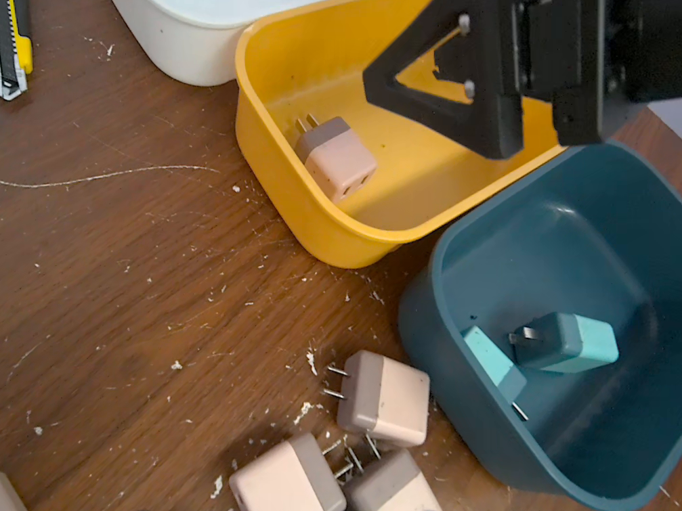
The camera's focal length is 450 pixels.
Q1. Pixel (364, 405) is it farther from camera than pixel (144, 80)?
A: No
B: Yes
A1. A: No

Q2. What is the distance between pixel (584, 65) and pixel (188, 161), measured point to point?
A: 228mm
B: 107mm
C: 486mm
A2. A: 228mm

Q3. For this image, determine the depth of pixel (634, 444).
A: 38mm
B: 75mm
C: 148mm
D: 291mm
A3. D: 291mm

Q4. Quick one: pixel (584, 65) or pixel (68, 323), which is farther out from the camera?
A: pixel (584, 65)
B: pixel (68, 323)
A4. B: pixel (68, 323)

